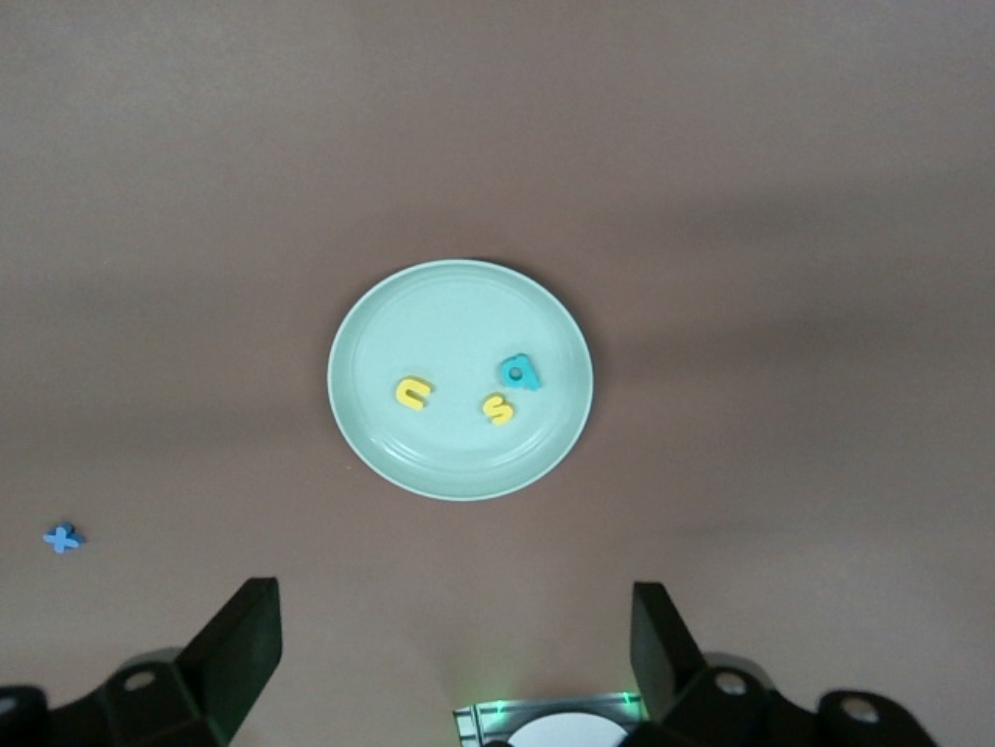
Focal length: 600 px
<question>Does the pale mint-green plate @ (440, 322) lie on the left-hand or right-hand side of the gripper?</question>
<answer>left</answer>
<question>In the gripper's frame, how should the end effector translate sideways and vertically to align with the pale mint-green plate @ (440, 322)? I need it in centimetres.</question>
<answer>left: 3.2 cm, then up: 6.5 cm</answer>
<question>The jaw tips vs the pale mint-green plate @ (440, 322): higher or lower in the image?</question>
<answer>lower</answer>
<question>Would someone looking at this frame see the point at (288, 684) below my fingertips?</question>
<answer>yes</answer>
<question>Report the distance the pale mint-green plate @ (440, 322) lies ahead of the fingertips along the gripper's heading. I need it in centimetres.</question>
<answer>29.9 cm</answer>
